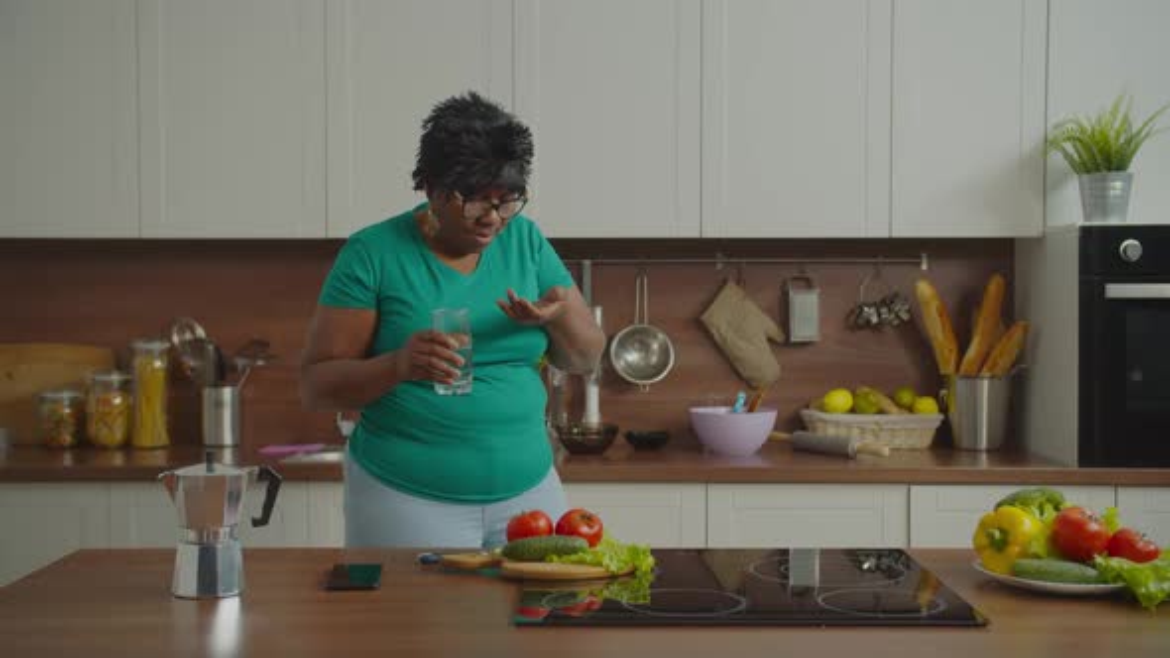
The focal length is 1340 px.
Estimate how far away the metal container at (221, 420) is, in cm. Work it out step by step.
Endpoints: (221, 385), (220, 447)
Real size ≈ 18.0 cm
Size in the image = sqrt((221 - 220)^2 + (447 - 385)^2) = 62 px
Distance from the camera = focal length * real size / size in the image = 1340 * 18.0 / 62 = 389.0 cm
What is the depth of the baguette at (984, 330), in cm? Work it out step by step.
Endpoints: (1001, 275), (970, 376)
Real size ≈ 30.3 cm
Size in the image = sqrt((1001 - 970)^2 + (376 - 275)^2) = 106 px
Distance from the camera = focal length * real size / size in the image = 1340 * 30.3 / 106 = 383.0 cm
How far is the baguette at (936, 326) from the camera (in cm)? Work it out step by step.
Endpoints: (921, 277), (953, 375)
Real size ≈ 29.9 cm
Size in the image = sqrt((953 - 921)^2 + (375 - 277)^2) = 103 px
Distance from the camera = focal length * real size / size in the image = 1340 * 29.9 / 103 = 389.0 cm
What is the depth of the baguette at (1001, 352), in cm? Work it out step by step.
Endpoints: (1022, 321), (992, 376)
Real size ≈ 17.7 cm
Size in the image = sqrt((1022 - 992)^2 + (376 - 321)^2) = 63 px
Distance from the camera = focal length * real size / size in the image = 1340 * 17.7 / 63 = 376.5 cm
